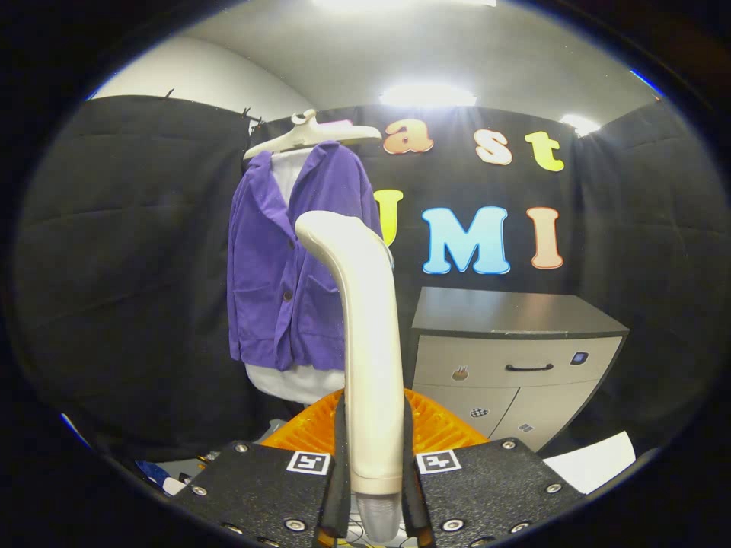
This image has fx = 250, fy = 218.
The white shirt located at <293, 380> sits 55 centimetres from the camera.
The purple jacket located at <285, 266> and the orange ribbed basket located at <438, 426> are 48 centimetres apart.
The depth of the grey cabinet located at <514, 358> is 42 centimetres.
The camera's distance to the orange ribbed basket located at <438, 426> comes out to 8 centimetres.
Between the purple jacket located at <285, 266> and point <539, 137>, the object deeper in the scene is point <539, 137>.
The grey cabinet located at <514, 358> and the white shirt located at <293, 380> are 51 centimetres apart.
